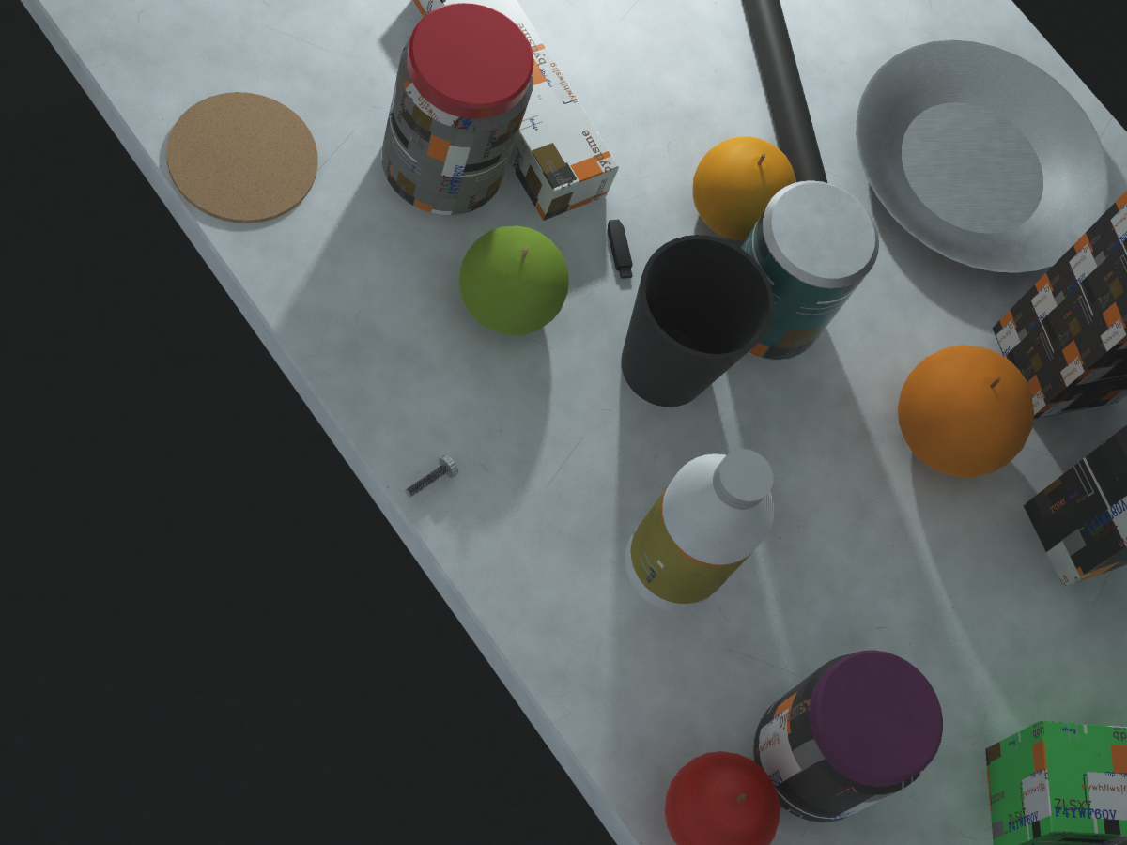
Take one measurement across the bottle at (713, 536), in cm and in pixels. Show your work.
Physical size ≈ 5.8 cm
Endpoints: (664, 491), (741, 562)
Apparent size = √((741 - 664)² + (562 - 491)²) = 105 px
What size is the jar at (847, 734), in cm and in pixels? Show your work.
Physical size ≈ 10.9 cm
Endpoints: (771, 779), (932, 686)
Apparent size = √((932 - 771)² + (779 - 686)²) = 186 px
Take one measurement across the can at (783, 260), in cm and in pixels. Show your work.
Physical size ≈ 7.2 cm
Endpoints: (749, 234), (842, 306)
Apparent size = √((842 - 749)² + (306 - 234)²) = 118 px
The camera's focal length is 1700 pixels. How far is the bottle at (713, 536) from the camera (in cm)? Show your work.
Depth = focal length · physical size / apparent size = 1700 · 5.8 / 105 = 93.9 cm
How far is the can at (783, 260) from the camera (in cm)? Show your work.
Depth = focal length · physical size / apparent size = 1700 · 7.2 / 118 = 103.7 cm
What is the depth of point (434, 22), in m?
1.008
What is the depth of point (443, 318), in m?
1.073
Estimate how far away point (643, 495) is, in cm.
105.4
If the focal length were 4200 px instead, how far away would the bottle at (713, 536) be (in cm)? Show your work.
Depth = focal length · physical size / apparent size = 4200 · 5.8 / 105 = 232.0 cm
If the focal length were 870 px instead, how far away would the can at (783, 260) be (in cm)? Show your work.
Depth = focal length · physical size / apparent size = 870 · 7.2 / 118 = 53.1 cm
